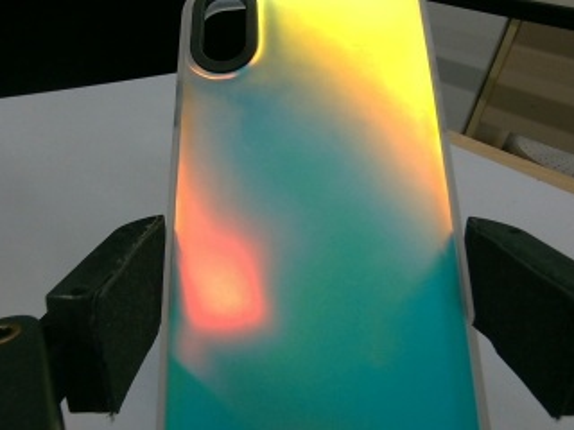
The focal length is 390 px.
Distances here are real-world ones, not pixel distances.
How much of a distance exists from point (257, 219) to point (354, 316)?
29 mm

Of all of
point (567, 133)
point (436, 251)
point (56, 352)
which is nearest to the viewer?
point (56, 352)

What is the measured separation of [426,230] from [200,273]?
0.163 ft

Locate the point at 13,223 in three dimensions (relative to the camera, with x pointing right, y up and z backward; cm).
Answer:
(-16.6, -0.5, -23.1)

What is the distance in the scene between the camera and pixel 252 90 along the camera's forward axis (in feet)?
0.30

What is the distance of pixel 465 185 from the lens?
0.34 meters

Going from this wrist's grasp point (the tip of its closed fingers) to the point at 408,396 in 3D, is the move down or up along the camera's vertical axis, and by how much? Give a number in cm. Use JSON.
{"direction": "down", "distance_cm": 3.0}

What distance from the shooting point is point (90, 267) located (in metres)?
0.07

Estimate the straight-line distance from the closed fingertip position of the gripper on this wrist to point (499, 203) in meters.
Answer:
0.27

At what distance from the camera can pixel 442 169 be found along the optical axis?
8.8 centimetres

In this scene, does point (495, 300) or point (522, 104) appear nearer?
point (495, 300)

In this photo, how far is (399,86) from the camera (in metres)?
0.09

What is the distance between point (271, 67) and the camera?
0.09 meters

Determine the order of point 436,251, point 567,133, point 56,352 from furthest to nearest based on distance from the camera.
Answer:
point 567,133 > point 436,251 > point 56,352

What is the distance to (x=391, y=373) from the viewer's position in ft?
0.26

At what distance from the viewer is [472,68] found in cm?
131.0

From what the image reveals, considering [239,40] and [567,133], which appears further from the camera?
[567,133]

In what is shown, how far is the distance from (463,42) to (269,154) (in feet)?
4.77

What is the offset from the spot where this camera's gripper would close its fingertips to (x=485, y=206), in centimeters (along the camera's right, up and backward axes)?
(15.2, 1.3, -20.2)

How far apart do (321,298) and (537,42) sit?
1.43m

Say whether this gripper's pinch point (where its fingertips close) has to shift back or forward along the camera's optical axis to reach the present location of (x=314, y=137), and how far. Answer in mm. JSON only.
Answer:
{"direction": "back", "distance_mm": 23}

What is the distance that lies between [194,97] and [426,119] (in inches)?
2.13

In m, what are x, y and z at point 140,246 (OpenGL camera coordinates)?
(-0.029, -0.006, -0.076)

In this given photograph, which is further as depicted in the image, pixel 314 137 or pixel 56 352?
pixel 314 137

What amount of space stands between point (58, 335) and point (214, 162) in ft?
0.15

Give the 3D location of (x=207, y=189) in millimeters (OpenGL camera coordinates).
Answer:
(-18, 6, -87)

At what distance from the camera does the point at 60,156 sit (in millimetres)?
299
